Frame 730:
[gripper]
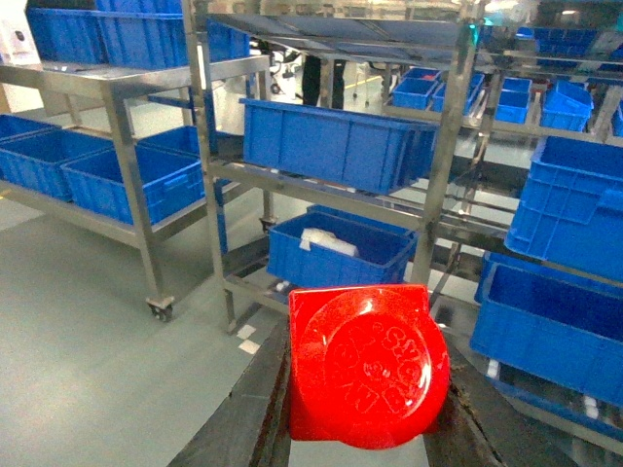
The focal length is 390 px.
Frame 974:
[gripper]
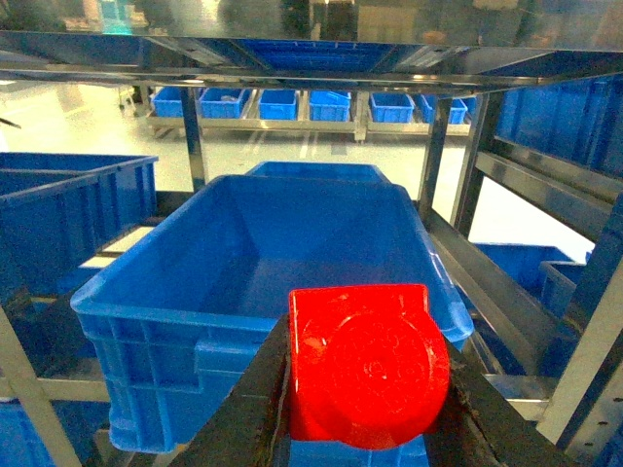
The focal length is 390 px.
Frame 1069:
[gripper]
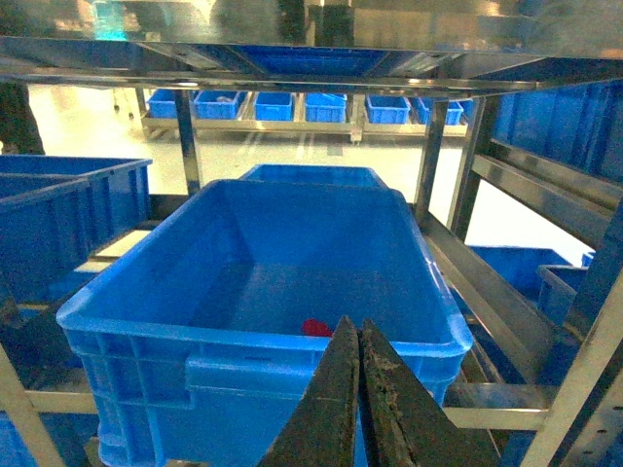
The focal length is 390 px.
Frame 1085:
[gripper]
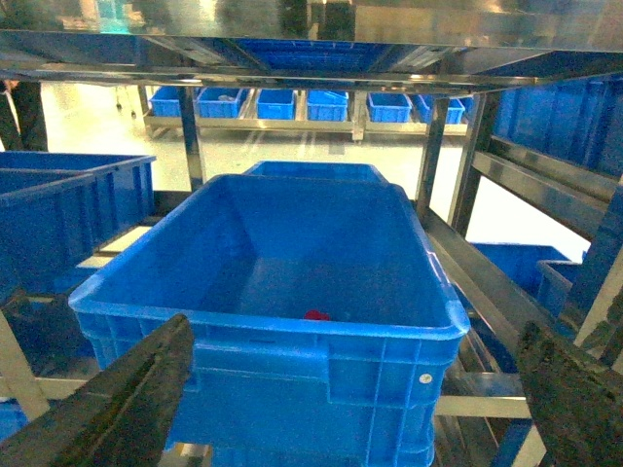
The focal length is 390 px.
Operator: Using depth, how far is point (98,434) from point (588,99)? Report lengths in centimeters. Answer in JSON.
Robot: {"answer_cm": 86.9}
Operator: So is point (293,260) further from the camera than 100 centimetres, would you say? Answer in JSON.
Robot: {"answer": false}
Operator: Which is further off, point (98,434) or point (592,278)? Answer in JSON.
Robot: {"answer": "point (592,278)"}
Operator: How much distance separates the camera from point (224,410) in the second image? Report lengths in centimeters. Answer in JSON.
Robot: {"answer_cm": 6.6}
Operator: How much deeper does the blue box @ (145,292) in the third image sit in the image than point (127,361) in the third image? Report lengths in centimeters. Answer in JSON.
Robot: {"answer_cm": 11.5}
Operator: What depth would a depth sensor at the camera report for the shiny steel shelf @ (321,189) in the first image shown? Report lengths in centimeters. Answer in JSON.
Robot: {"answer_cm": 96.9}
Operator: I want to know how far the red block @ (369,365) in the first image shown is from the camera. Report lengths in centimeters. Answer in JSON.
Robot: {"answer_cm": 7.0}
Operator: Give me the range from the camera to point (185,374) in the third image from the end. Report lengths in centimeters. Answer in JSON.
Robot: {"answer_cm": 32.1}
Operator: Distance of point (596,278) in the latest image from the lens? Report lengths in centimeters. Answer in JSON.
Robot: {"answer_cm": 38.4}
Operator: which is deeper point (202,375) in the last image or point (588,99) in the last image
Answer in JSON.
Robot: {"answer": "point (588,99) in the last image"}
